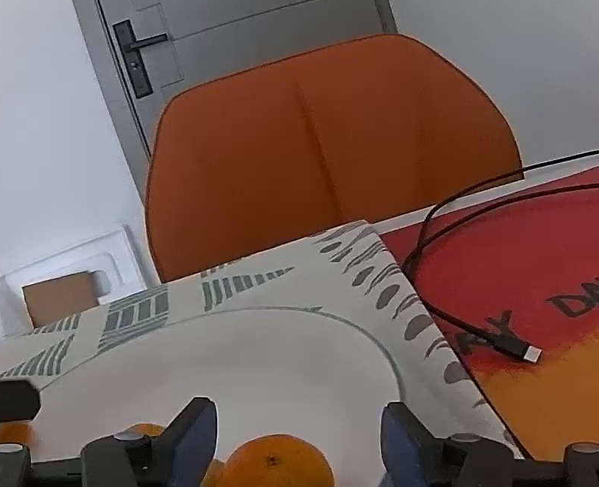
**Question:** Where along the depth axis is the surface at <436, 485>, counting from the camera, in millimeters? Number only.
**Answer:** 86

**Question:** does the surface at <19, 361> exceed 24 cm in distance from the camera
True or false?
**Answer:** True.

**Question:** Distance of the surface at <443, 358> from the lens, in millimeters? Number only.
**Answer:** 237

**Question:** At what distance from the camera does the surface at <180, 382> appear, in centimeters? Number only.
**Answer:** 27.6

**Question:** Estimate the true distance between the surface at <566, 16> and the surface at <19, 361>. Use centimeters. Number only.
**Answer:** 90.2

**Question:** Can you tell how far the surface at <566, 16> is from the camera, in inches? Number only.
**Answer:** 31.3

